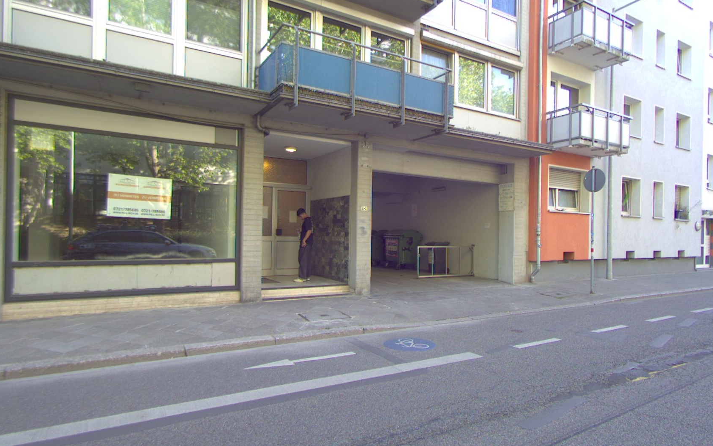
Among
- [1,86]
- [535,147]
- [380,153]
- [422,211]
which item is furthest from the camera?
[422,211]

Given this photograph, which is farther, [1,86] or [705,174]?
[705,174]

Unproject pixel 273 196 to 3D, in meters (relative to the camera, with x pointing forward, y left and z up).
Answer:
(11.04, 2.18, 0.68)

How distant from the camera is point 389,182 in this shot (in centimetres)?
1621

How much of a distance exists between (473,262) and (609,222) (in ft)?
16.9

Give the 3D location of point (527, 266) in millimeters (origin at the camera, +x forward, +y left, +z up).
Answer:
(12438, -5078, -1246)

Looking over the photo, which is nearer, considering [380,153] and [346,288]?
[346,288]

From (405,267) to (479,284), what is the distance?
3.97 m

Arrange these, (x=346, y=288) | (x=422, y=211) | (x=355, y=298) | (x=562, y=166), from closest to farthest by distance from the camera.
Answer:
(x=355, y=298)
(x=346, y=288)
(x=562, y=166)
(x=422, y=211)

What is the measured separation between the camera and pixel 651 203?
53.5 feet

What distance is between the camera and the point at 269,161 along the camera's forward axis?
11020 millimetres

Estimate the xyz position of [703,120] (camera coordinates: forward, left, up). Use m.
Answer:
(18.22, -15.04, 4.27)

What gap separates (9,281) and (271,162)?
6.09 metres

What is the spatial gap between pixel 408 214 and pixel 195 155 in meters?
9.22

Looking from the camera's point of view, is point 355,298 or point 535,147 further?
point 535,147

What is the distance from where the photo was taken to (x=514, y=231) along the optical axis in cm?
1218

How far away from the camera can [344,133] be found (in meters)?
9.30

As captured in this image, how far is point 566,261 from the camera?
13419mm

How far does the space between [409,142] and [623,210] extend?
10.1 meters

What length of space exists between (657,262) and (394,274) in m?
11.3

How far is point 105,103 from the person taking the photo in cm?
712

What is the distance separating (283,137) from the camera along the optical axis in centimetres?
933

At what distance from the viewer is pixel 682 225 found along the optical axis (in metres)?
17.1
